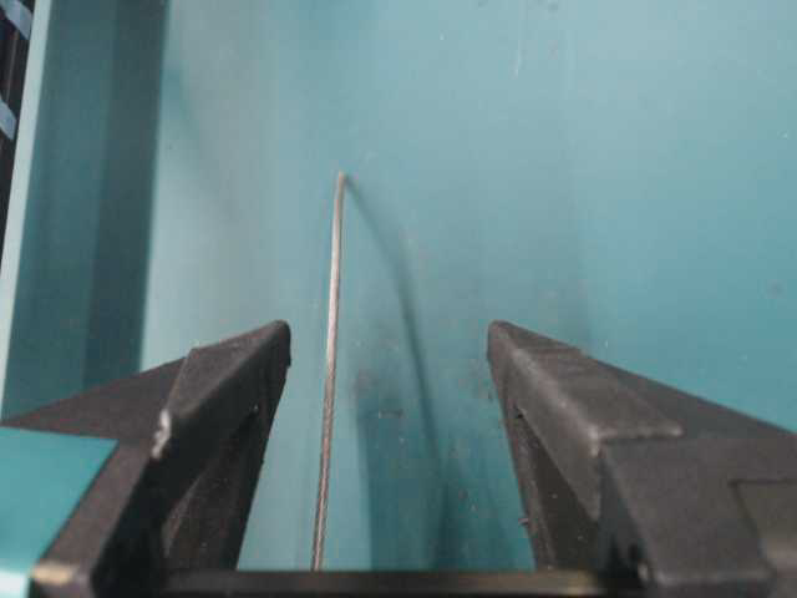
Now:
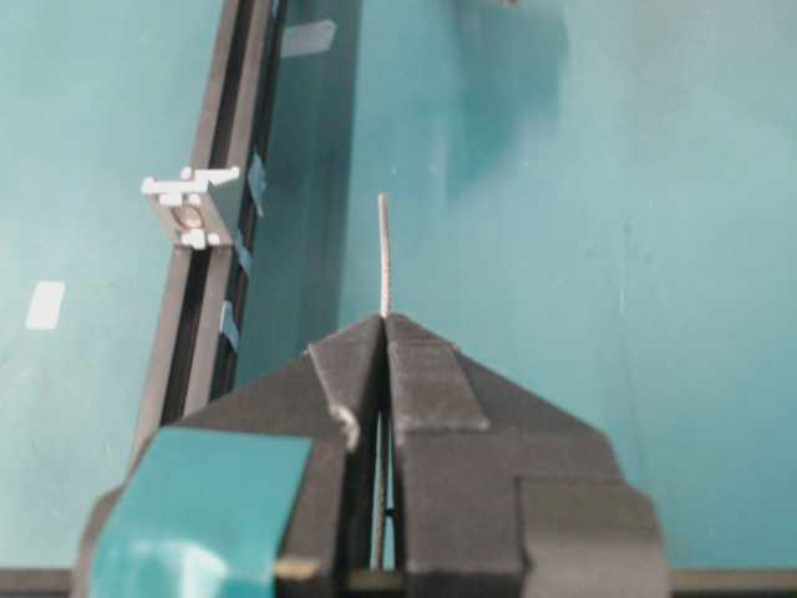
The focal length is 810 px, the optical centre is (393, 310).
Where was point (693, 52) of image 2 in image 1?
out of view
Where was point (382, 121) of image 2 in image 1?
out of view
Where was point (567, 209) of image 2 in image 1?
out of view
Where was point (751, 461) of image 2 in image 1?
[653, 261]
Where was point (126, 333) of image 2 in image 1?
out of view
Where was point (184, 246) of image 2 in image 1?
out of view
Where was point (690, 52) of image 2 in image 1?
out of view
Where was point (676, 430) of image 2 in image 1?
[567, 227]
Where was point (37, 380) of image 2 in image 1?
out of view
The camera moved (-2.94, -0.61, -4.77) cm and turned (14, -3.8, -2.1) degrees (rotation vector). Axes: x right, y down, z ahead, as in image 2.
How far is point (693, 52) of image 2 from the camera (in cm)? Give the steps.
In image 1: out of view, so can't triangulate
Depth: about 32.7 cm
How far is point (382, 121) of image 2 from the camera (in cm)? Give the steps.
In image 1: out of view, so can't triangulate
Depth: about 32.5 cm
